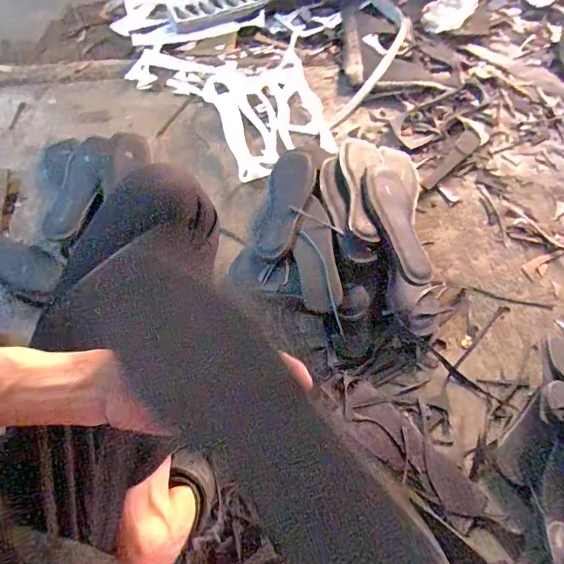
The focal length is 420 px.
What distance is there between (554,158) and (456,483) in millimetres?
747

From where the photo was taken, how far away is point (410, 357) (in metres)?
0.716

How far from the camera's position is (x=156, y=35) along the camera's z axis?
42.71 inches

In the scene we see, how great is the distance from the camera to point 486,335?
2.448ft

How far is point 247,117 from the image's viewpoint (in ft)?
3.040

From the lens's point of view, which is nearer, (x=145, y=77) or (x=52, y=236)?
(x=52, y=236)

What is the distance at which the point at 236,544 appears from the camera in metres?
0.565

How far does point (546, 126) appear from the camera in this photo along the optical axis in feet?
3.293

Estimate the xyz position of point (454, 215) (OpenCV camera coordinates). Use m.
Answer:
(0.352, -0.136, 0.877)

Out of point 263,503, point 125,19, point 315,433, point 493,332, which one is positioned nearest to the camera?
point 263,503

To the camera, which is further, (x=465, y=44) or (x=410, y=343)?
(x=465, y=44)

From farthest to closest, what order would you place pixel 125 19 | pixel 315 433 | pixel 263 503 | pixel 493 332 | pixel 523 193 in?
1. pixel 125 19
2. pixel 523 193
3. pixel 493 332
4. pixel 315 433
5. pixel 263 503

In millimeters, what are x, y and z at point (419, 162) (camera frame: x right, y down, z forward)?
(296, -256, 921)

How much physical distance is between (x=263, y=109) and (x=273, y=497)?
2.585 feet

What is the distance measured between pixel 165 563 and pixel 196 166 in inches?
28.20

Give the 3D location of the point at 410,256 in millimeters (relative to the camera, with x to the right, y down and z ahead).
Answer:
(213, -41, 707)

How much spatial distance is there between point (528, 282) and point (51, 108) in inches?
40.96

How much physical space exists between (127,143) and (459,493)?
844 millimetres

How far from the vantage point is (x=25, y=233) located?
780 mm

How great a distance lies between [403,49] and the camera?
1078mm

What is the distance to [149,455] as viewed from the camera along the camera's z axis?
0.462 metres

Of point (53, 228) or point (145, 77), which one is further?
point (145, 77)

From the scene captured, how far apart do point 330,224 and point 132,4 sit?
2.821 feet
